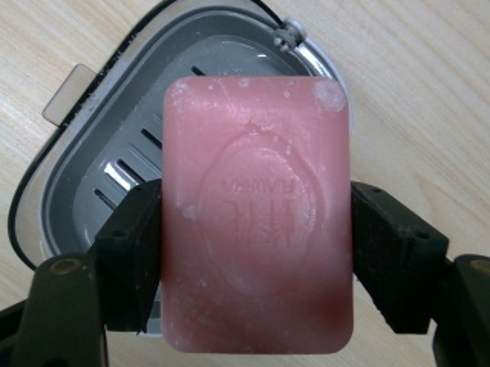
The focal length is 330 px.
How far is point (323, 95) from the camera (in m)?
0.083
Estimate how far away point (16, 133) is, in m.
0.164
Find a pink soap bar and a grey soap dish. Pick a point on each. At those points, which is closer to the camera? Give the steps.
Pink soap bar: at (258, 187), depth ~ 8.3 cm
Grey soap dish: at (196, 37), depth ~ 13.2 cm
Compare the depths: 8.3 < 13.2
Closer to the camera: pink soap bar
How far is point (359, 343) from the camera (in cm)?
19.0
